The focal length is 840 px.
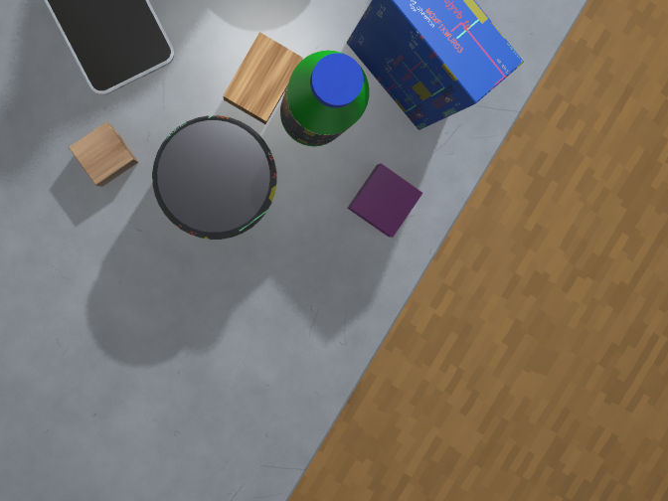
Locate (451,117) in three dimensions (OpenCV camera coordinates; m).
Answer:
(0.093, -0.104, 0.661)

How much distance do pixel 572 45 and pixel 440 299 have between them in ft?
1.641

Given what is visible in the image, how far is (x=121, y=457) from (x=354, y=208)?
262 mm

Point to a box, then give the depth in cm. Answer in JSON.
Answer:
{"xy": [432, 55], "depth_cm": 49.8}

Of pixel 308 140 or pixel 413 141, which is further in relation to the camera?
pixel 413 141

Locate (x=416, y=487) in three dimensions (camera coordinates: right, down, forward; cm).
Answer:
(14.4, 41.7, 147.6)

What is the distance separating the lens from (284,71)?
24.45 inches

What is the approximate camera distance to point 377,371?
57.45 inches

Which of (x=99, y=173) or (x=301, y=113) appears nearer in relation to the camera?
(x=301, y=113)

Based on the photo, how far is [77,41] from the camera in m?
0.619

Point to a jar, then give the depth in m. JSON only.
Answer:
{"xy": [214, 177], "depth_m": 0.543}

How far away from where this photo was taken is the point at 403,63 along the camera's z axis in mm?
560

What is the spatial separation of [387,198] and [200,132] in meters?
0.163

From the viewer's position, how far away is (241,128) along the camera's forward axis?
0.544m

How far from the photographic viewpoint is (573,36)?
4.823 ft

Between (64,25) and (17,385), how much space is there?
27.2cm

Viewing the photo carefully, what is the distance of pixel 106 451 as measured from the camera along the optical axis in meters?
0.643

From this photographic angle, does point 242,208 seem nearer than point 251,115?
Yes

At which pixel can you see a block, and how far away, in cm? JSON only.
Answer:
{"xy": [261, 78], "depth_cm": 61.9}

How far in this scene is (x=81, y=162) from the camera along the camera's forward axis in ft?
1.967
